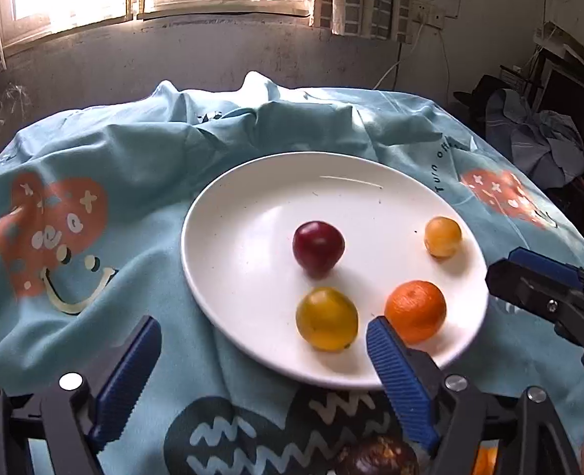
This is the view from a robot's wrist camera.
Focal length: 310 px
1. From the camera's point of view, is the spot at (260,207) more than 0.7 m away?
No.
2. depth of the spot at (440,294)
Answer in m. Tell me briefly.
From the lens, the spot at (440,294) is about 0.198 m away.
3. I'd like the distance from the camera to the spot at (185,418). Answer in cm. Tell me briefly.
The distance from the camera to the spot at (185,418) is 15.3 cm.
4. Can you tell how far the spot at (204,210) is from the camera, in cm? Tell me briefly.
Relative to the camera, the spot at (204,210) sits at a depth of 25.5 cm.
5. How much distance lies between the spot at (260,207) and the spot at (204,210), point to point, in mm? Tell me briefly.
The spot at (204,210) lies at a distance from the spot at (260,207) of about 61 mm.
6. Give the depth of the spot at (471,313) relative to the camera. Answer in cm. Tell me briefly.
The camera is separated from the spot at (471,313) by 20.6 cm.
